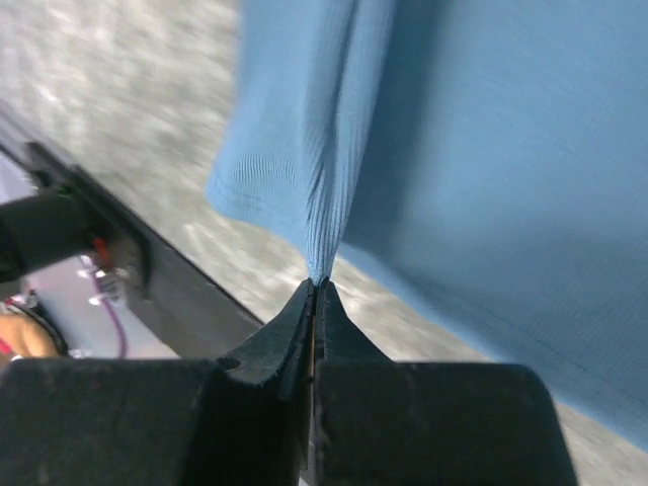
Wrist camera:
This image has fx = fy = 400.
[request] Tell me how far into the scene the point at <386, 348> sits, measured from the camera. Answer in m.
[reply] I'd say 0.191 m.
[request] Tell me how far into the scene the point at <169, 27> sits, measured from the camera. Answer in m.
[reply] I'd say 0.198 m.
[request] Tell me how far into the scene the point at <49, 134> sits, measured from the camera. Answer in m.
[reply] I'd say 0.365 m.
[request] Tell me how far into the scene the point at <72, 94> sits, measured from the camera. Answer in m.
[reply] I'd say 0.301 m.
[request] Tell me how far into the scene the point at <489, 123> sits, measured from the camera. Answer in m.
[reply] I'd say 0.125 m.
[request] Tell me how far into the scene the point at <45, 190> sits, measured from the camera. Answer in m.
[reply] I'd say 0.343 m.
